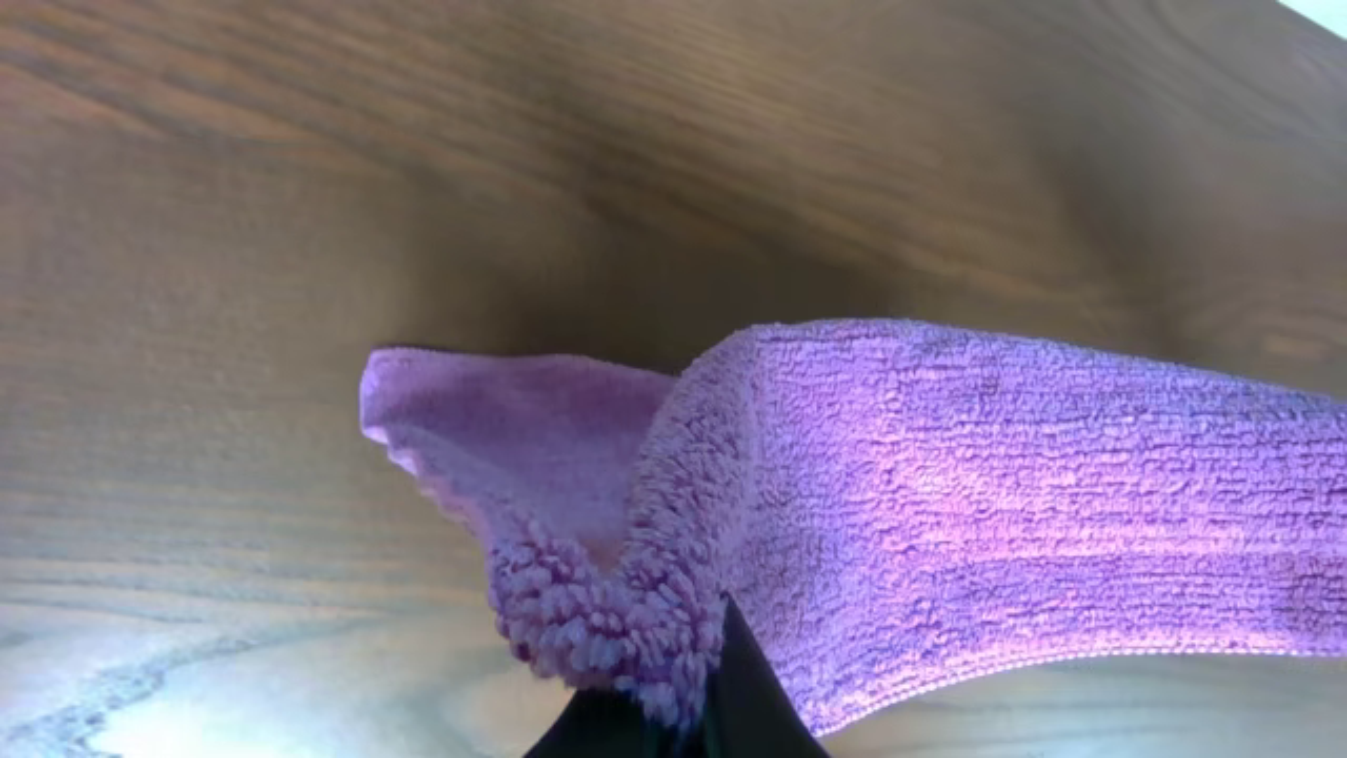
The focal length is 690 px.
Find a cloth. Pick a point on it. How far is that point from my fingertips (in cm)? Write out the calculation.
Where the fingertips would meet: pixel (673, 622), depth ≈ 9.5 cm
Cloth: pixel (971, 504), depth ≈ 17.1 cm
Ahead = object depth − fingertip depth = 17.1 − 9.5 = 7.6 cm
Right of the fingertips ≈ 7.4 cm
Down from the fingertips ≈ -0.3 cm
Distance = √(ahead² + right² + down²) = √(7.6² + 7.4² + (-0.3)²) = 10.6 cm
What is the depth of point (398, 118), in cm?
29.5
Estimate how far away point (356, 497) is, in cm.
27.1
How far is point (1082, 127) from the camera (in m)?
0.490
